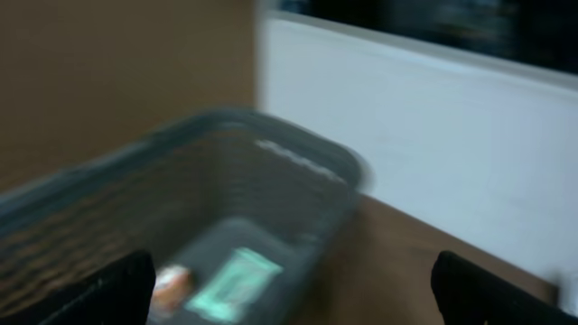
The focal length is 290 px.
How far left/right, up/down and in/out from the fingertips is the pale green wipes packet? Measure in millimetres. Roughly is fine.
Left: 88 mm, down: 325 mm and forward: 276 mm
